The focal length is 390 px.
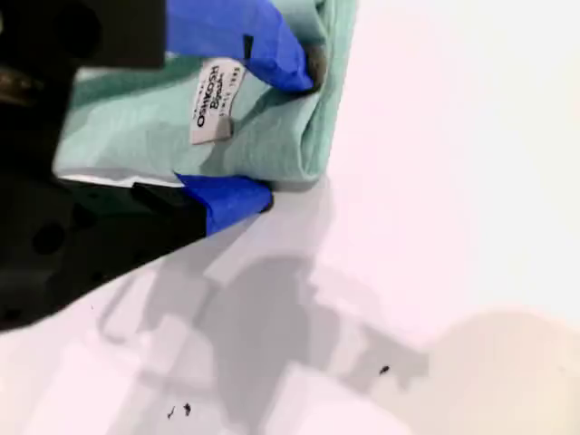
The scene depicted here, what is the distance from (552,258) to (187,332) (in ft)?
0.336

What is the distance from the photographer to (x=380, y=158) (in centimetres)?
9.8

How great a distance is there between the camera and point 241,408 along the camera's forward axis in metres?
0.110

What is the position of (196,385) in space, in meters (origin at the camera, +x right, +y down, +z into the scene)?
(-0.034, 0.058, 0.119)

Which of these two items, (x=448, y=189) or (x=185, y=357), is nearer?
(x=448, y=189)

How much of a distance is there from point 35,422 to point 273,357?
0.394 ft

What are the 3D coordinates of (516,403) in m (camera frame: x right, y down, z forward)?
(0.040, 0.041, 0.077)

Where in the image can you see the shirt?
[272, 136]

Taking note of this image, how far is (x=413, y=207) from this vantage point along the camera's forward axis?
0.302 feet

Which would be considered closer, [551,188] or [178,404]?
[551,188]

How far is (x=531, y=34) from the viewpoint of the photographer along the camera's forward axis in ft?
0.278

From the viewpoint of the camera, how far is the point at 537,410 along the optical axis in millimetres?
75

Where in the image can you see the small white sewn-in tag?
[216,101]

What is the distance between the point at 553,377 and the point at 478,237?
31 millimetres

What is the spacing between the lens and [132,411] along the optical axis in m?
0.130

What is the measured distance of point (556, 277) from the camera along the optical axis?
0.252ft

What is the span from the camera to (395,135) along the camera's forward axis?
0.096 metres

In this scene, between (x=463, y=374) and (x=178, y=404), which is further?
(x=178, y=404)
